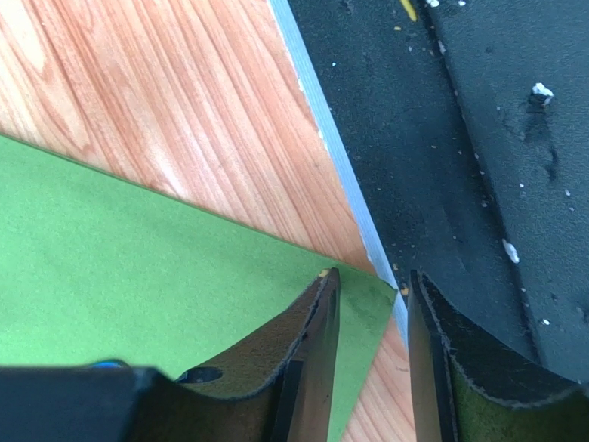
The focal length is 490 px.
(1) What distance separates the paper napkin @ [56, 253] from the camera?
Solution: Measured from the camera, the paper napkin @ [56, 253] is 18.3 cm away.
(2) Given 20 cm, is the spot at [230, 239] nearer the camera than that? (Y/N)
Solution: Y
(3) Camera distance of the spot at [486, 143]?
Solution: The distance from the camera to the spot at [486, 143] is 12.5 cm.
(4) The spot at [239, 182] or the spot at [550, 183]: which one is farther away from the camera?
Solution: Comparing how far the spot at [239, 182] and the spot at [550, 183] are from the camera, the farther is the spot at [239, 182].
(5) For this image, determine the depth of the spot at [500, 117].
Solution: Seen from the camera, the spot at [500, 117] lies at a depth of 12.2 cm.
